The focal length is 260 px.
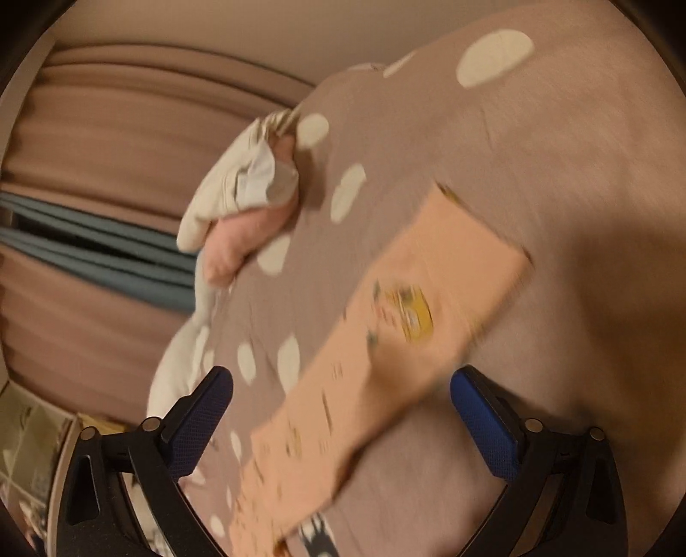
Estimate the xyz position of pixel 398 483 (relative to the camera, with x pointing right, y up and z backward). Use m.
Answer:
(0.032, -0.110, -0.122)

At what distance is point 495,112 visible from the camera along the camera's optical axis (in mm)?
114

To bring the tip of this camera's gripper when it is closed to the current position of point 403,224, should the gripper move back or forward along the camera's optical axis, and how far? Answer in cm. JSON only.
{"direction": "forward", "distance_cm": 5.4}

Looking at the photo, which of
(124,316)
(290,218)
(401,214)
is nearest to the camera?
(401,214)

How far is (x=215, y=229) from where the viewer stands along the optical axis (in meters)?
0.381

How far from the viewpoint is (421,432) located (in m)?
0.123

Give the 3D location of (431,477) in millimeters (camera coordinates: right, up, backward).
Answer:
(45, -93, -105)

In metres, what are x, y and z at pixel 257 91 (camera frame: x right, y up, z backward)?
(-0.382, 0.906, -0.888)

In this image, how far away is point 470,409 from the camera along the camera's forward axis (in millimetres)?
88

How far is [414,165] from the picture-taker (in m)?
0.185

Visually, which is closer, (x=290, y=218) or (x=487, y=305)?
(x=487, y=305)

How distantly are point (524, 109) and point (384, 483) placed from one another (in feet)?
0.769

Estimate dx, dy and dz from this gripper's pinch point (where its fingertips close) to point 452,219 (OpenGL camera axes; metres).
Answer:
(0.062, 0.079, -0.010)

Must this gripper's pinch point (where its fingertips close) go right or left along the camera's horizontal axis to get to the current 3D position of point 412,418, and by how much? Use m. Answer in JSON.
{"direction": "right", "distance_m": 0.038}

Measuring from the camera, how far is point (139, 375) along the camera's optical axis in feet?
3.970

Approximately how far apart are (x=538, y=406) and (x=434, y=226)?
115 mm

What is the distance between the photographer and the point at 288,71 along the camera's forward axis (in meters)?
0.855

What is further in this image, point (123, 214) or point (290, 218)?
point (123, 214)

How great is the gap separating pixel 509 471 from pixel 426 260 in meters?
0.121

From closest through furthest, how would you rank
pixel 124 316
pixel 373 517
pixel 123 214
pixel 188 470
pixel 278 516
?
pixel 188 470 < pixel 373 517 < pixel 278 516 < pixel 123 214 < pixel 124 316

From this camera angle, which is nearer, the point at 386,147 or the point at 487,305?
the point at 487,305

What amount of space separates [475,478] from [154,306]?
1459 mm

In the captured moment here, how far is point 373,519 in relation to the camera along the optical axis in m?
0.125

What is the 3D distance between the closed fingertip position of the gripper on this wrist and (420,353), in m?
0.041

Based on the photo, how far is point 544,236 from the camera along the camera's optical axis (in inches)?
3.39

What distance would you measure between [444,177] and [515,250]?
0.253 ft

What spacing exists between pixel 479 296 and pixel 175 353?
3.019 ft
